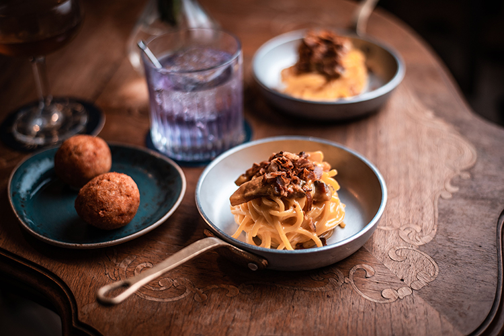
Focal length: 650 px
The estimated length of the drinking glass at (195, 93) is 113 mm.
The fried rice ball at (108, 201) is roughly 47 mm across.
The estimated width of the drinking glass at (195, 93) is 80 mm.
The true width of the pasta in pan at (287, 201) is 78 mm.
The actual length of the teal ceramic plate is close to 136 mm.
